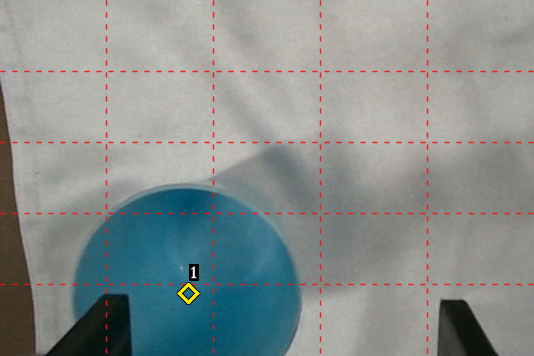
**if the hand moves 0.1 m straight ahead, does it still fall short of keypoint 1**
no

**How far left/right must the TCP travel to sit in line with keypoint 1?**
left by 0.051 m

